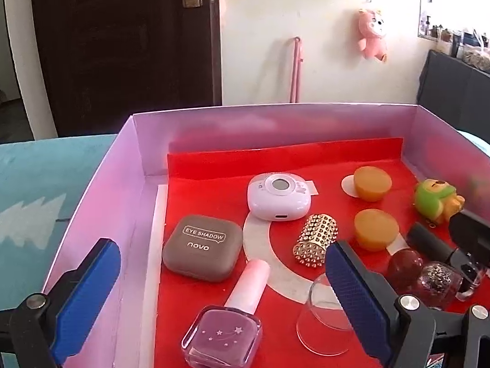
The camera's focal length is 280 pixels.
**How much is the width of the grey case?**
Around 0.048 m.

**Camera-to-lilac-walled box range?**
Around 0.210 m.

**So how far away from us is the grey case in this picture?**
Around 0.177 m.

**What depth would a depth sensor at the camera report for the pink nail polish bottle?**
Around 0.117 m.

